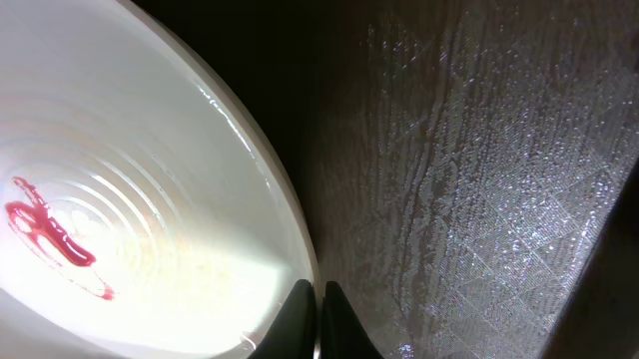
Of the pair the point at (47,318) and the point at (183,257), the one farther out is the point at (47,318).
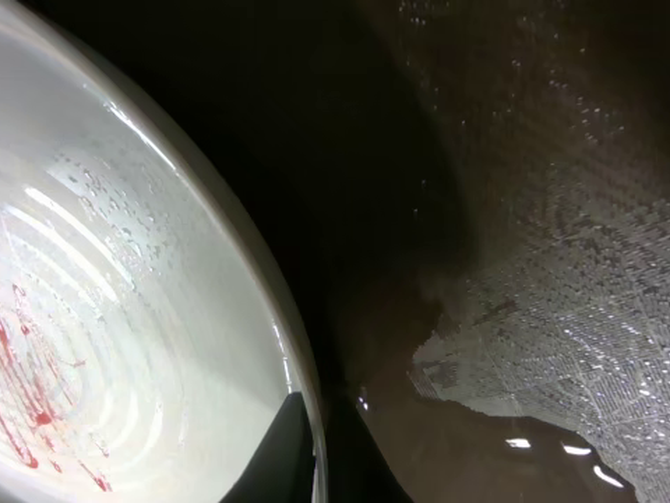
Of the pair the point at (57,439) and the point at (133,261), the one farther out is the point at (57,439).
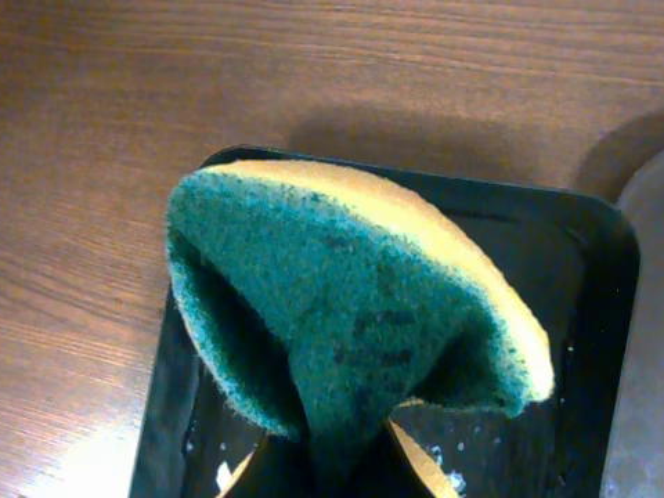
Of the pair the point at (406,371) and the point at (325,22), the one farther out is the point at (325,22).
